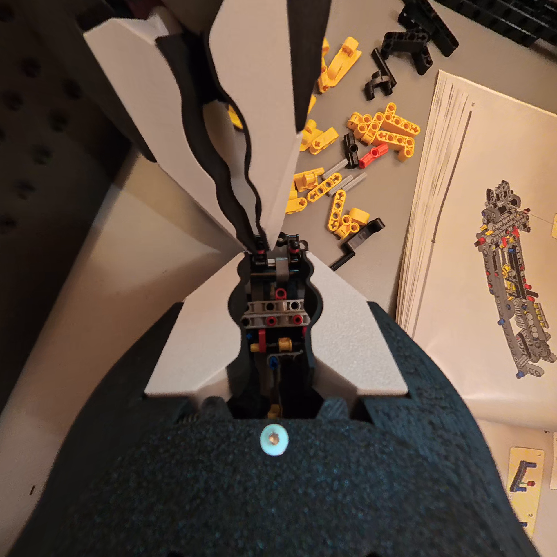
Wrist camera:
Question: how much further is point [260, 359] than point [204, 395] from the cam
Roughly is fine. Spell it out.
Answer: Ten centimetres.

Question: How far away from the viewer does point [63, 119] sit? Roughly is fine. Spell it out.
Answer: Thirteen centimetres.

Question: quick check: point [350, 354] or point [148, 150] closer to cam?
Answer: Point [350, 354].

